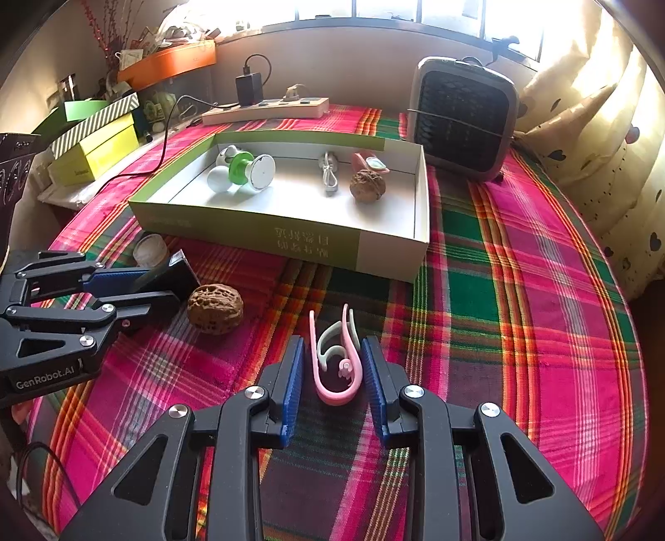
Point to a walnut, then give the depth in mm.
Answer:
[367, 185], 188 mm

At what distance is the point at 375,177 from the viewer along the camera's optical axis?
188 mm

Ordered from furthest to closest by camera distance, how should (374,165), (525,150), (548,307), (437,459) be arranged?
1. (525,150)
2. (374,165)
3. (548,307)
4. (437,459)

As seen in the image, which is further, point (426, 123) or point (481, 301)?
point (426, 123)

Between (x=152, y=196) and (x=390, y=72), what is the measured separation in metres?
0.513

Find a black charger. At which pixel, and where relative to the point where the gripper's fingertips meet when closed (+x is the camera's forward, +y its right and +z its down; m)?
(249,90), offset (0.237, -0.153, -0.389)

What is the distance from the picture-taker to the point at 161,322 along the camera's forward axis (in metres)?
0.135

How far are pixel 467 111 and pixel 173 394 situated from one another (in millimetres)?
328

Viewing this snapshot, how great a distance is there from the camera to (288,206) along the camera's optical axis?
0.202 metres

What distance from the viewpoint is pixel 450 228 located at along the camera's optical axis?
0.620ft

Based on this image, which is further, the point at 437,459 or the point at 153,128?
the point at 153,128

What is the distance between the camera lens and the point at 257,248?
0.546 ft

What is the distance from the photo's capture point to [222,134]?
9.78 inches

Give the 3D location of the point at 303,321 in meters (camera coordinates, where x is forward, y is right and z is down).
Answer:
(0.138, -0.015, 0.023)

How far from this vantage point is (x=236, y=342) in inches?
5.09

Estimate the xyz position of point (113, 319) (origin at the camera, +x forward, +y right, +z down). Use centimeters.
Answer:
(9.0, -10.6, 2.0)

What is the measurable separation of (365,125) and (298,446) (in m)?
0.415

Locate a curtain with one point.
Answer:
(594,137)

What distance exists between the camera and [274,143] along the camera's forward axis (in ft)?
0.809

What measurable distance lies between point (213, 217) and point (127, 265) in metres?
0.100

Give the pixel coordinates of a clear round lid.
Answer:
(151, 250)

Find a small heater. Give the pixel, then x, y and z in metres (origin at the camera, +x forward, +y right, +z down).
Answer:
[464, 117], at (0.194, 0.134, -0.163)
